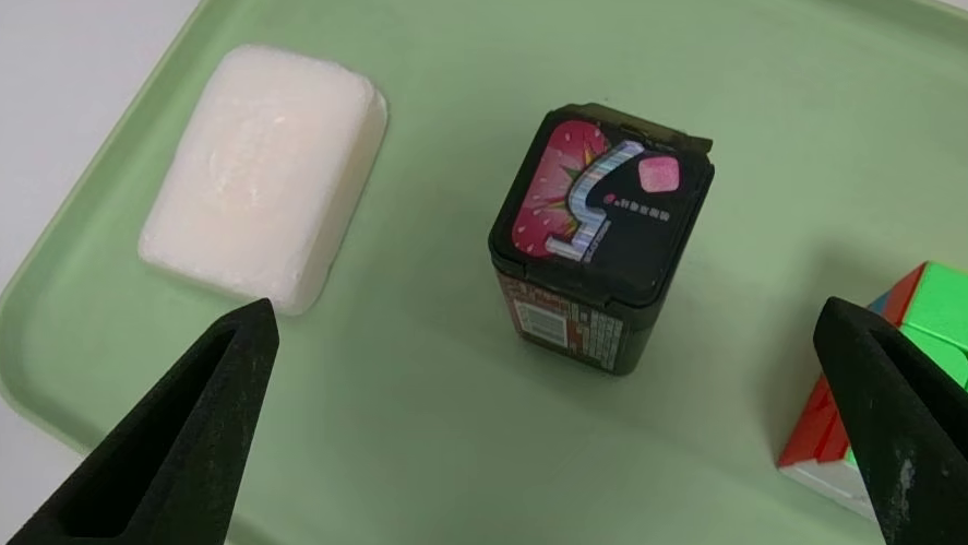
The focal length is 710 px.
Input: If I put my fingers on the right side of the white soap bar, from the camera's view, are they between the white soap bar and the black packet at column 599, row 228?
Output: Yes
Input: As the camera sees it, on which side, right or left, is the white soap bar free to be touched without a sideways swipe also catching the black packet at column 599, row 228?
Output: Left
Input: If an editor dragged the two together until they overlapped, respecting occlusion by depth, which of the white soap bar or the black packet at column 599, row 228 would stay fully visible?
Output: The black packet
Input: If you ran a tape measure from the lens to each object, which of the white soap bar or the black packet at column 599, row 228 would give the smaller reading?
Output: The black packet
